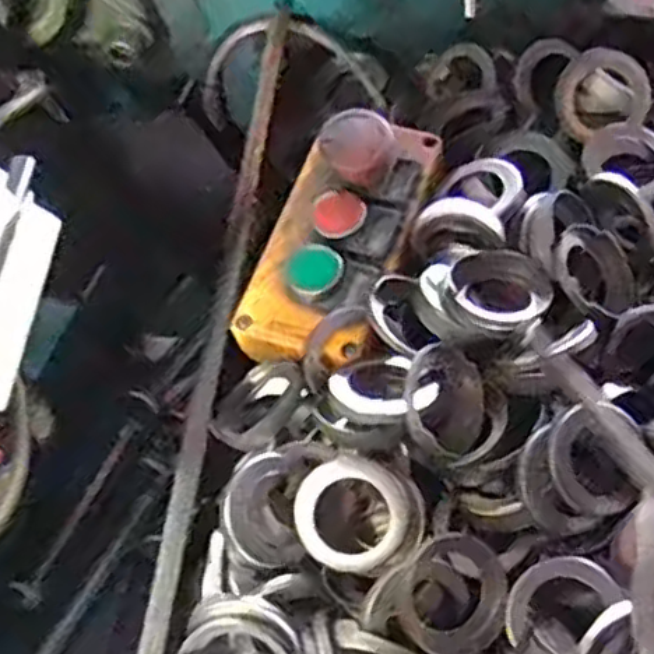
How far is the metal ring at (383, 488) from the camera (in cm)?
40.9
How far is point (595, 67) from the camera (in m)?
0.51
